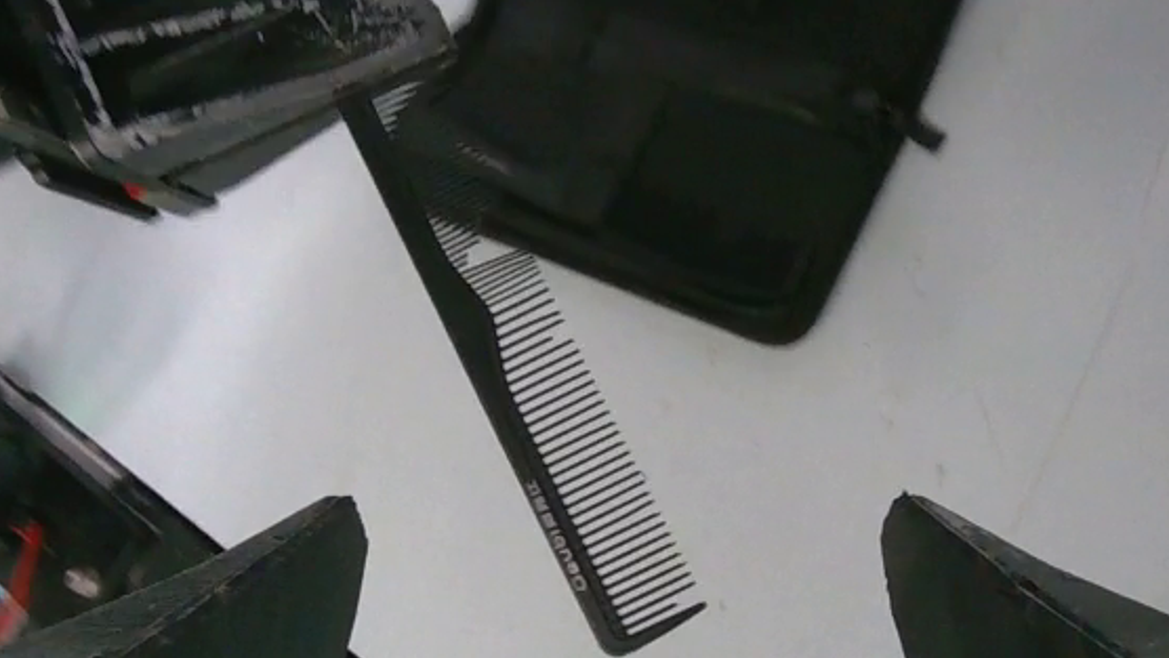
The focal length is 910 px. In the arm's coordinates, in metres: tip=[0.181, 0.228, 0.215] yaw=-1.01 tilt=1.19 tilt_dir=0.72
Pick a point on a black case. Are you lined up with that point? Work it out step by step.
Black case: pixel (675, 99)
Going straight down, the gripper lands at: (825, 601)
Gap right in the image ~ -0.048 m
Gap up in the image ~ 0.208 m
Image right, in the arm's axes = (cos(yaw), sin(yaw)) = (cos(-1.01), sin(-1.01)) = (0.532, -0.847)
Image up, in the arm's axes = (-sin(yaw), cos(yaw)) = (0.847, 0.532)
Move = gap right * image right + gap up * image up = -0.048 * (0.532, -0.847) + 0.208 * (0.847, 0.532) = (0.151, 0.151) m
Target = tip + move = (0.181, 0.228) + (0.151, 0.151) = (0.332, 0.379) m
Distance to move = sqrt(0.151**2 + 0.151**2) = 0.214 m
Lined up (within 0.02 m)? 0.214 >= 0.02, so no
